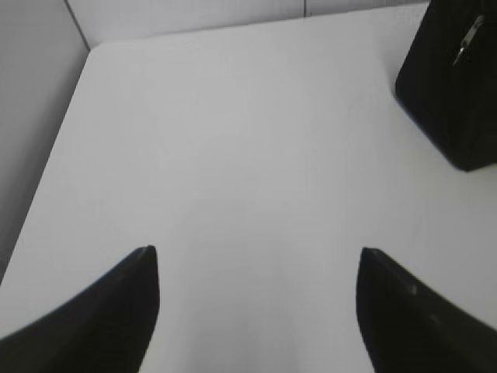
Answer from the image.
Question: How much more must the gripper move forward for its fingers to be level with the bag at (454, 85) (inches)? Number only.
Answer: 10.2

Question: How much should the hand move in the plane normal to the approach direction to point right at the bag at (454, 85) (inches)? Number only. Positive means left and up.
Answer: -7.2, 1.0

